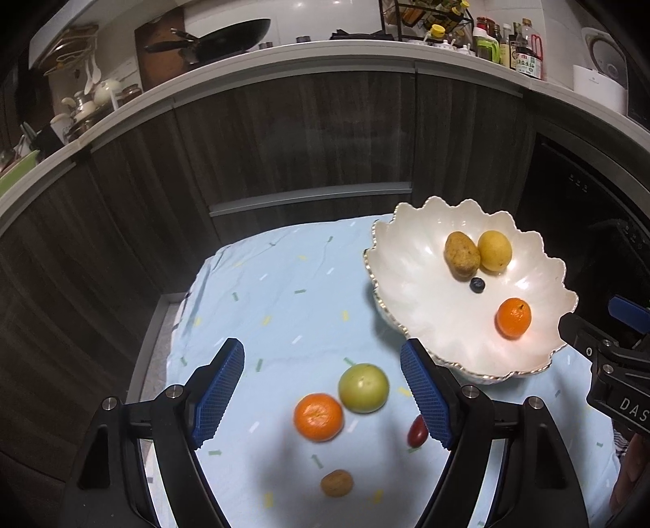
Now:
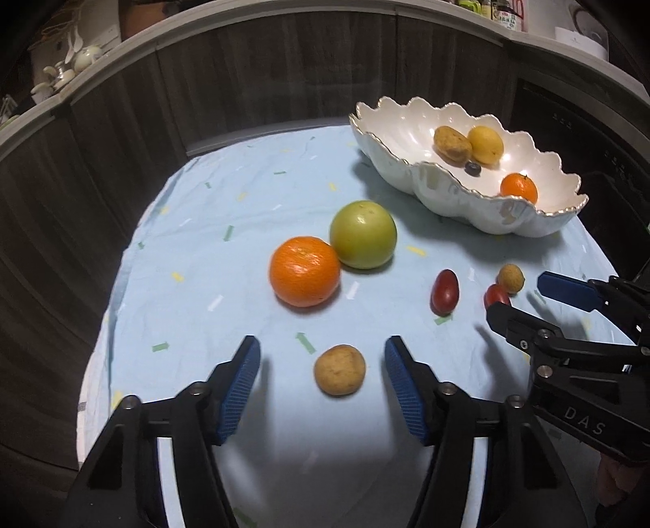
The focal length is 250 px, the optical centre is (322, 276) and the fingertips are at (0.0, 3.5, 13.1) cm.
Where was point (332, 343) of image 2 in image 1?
[334, 468]
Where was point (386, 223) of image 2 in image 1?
[381, 385]
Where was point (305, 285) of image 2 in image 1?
[317, 432]
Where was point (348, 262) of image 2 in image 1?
[351, 409]
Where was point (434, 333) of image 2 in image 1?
[405, 459]
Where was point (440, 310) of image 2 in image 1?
[413, 444]
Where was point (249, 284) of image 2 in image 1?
[279, 416]
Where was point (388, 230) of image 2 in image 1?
[381, 389]
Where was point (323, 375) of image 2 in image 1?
[326, 489]
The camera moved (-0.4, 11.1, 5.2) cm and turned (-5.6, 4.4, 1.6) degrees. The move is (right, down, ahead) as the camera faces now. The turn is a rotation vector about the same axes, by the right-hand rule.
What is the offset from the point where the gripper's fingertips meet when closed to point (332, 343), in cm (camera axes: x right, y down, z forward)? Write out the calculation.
Same point in image 1: (334, 468)
Lens distortion: too large to triangulate
Depth by eye: about 14.3 cm
Right of the camera = (x - centre x) * depth / focal length = (332 - 322) * 14.3 / 250 = 0.6 cm
Down from the camera = (y - centre y) * depth / focal length = (343 - 276) * 14.3 / 250 = 3.8 cm
From the fingertips = (right, down, depth) - fingertips = (0.6, 3.8, 14.3) - (0.0, 3.5, 13.1) = (0.6, 0.3, 1.2) cm
If I closed now, would that point be between the fingertips? maybe
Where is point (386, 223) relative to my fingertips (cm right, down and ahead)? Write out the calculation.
Same point in image 1: (381, 385)
Lens distortion: too large to triangulate
Depth by eye: about 15.6 cm
Right of the camera: about 4.2 cm
Down from the camera: about -3.4 cm
From the fingertips = (right, down, depth) - fingertips = (4.2, -3.4, 15.6) - (0.0, 3.5, 13.1) = (4.2, -6.9, 2.5) cm
If I closed now, would that point be between the fingertips? no
